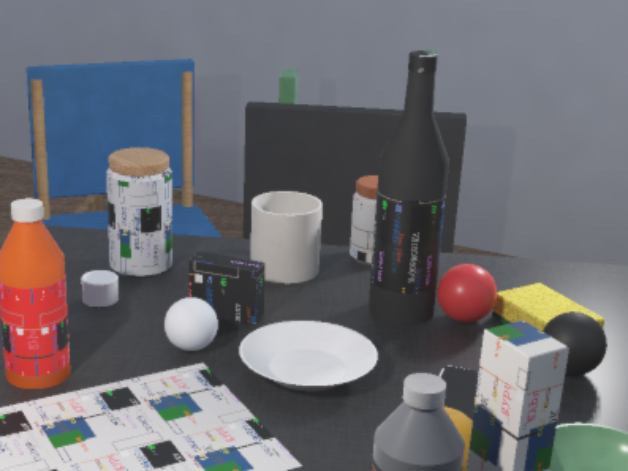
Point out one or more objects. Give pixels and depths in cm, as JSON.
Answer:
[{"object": "ball", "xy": [190, 324], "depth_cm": 109.2}, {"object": "bowl", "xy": [605, 467], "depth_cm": 95.1}, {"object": "box", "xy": [511, 443], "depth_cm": 77.4}]

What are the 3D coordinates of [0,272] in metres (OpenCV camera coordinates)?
(-0.300, 0.035, 0.998)

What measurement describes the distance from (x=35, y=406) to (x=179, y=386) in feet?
0.470

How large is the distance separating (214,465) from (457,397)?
26.2 centimetres

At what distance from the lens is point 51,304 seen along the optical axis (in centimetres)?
100.9

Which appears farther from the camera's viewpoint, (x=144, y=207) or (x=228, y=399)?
(x=144, y=207)

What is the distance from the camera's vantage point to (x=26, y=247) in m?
0.988

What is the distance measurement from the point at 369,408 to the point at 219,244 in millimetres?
446

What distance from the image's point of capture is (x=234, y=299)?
3.887ft

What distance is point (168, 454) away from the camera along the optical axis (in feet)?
3.080

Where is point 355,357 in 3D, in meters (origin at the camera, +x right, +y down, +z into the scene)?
(0.043, 0.128, 1.106)

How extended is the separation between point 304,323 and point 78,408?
0.892ft

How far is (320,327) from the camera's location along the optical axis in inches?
45.20

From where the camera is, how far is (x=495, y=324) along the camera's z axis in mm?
1220

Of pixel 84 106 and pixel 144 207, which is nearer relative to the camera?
pixel 144 207

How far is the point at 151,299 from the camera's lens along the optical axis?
123.8 cm

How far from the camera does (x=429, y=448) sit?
0.754 meters
